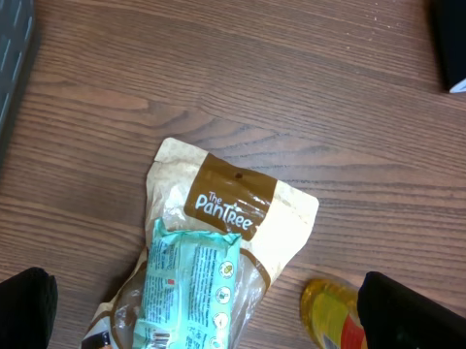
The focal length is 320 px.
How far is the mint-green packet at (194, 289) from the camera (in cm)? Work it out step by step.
Real span ≈ 7.0 cm
Edge pixels: (145, 283), (234, 295)
Span in pixels = √((234 − 145)² + (295 − 283)²) = 90 px
Depth = focal length × real span ÷ span in pixels = 320 × 7.0 ÷ 90 = 24.9 cm
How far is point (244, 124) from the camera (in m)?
0.314
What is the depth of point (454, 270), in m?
0.318
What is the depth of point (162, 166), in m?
0.286
